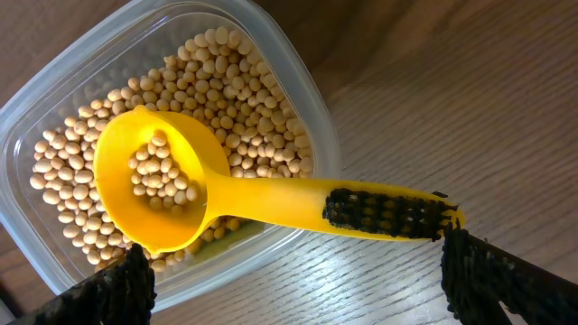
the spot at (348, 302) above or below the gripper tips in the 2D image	Below
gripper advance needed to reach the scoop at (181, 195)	59 mm
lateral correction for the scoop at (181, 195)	Left
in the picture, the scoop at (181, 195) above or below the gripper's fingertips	Above
